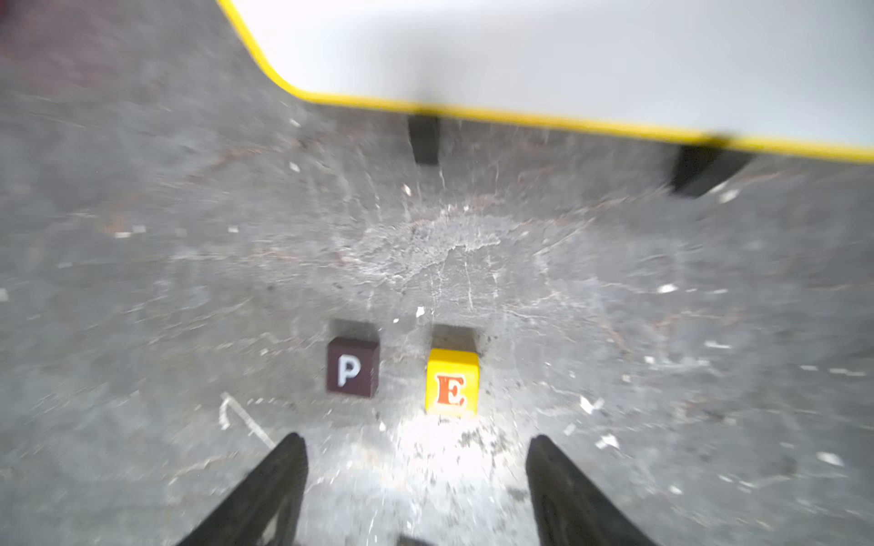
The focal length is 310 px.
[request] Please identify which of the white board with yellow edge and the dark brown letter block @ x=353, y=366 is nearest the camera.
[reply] Going with the white board with yellow edge.
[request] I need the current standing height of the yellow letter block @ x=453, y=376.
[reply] It stands 0.019 meters high.
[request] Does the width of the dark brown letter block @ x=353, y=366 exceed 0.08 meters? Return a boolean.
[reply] False
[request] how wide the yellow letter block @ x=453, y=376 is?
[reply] Approximately 0.029 meters.
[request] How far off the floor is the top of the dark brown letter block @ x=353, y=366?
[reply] It reaches 0.015 meters.
